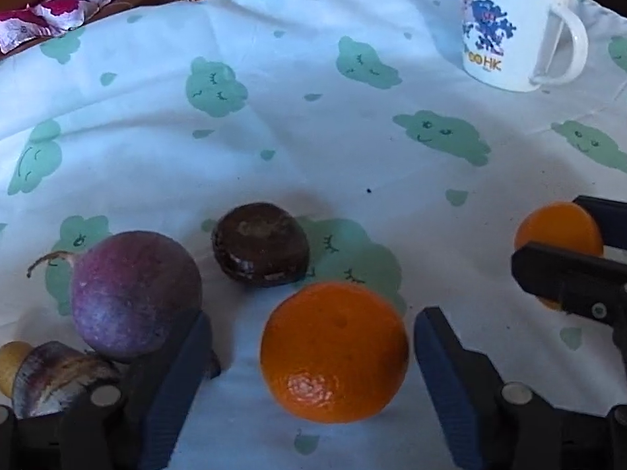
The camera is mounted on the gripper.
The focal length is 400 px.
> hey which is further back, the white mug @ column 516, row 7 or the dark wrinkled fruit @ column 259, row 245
As for the white mug @ column 516, row 7 and the dark wrinkled fruit @ column 259, row 245, the farther away is the white mug.
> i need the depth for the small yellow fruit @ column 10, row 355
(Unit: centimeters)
The distance from the camera to the small yellow fruit @ column 10, row 355 is 11.8 centimeters.
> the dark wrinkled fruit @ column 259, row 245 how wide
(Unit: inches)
The breadth of the dark wrinkled fruit @ column 259, row 245 is about 1.5 inches.
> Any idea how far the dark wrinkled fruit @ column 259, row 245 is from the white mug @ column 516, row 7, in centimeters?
The direct distance between the dark wrinkled fruit @ column 259, row 245 and the white mug @ column 516, row 7 works out to 24.5 centimeters.
